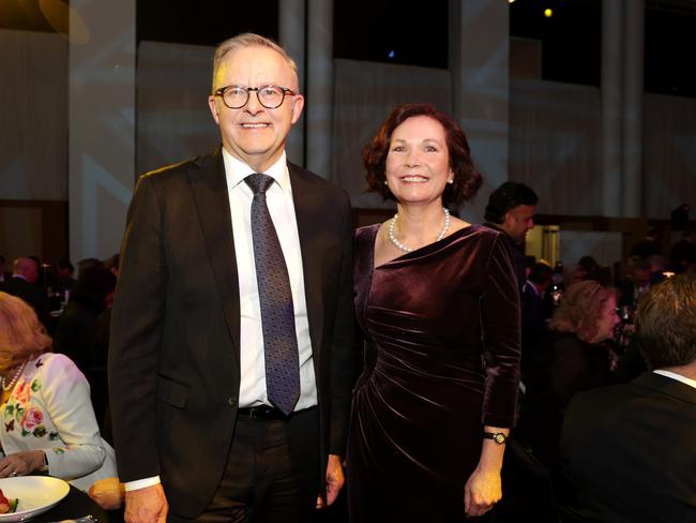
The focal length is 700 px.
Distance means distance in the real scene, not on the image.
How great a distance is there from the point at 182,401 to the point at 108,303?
3205 mm

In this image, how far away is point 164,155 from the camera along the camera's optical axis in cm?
977

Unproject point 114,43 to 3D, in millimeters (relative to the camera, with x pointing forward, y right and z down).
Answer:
(9016, -3028, -2820)

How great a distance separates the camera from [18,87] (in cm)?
933

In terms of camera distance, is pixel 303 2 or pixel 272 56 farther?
pixel 303 2

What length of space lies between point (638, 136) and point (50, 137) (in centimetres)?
912

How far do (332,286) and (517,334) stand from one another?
53 centimetres

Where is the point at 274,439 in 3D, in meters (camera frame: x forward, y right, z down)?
(1.47, -0.16, 0.38)

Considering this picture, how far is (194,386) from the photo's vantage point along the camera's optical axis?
139cm

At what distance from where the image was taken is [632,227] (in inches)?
454

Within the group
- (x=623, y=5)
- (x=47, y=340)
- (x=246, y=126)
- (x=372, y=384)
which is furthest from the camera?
(x=623, y=5)

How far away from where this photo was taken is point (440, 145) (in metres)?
1.87

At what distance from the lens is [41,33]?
30.7ft

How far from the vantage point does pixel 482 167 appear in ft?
35.3

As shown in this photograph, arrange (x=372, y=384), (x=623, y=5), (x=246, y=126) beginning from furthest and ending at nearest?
1. (x=623, y=5)
2. (x=372, y=384)
3. (x=246, y=126)

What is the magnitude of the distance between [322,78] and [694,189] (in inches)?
303

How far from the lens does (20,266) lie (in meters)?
6.10

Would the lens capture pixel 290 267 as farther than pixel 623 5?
No

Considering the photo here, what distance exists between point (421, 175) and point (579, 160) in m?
11.1

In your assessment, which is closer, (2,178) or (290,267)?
(290,267)

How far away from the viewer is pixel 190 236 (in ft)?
4.57

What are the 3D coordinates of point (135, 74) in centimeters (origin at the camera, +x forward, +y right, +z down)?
(939, -287, -252)

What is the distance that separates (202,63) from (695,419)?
9404 mm
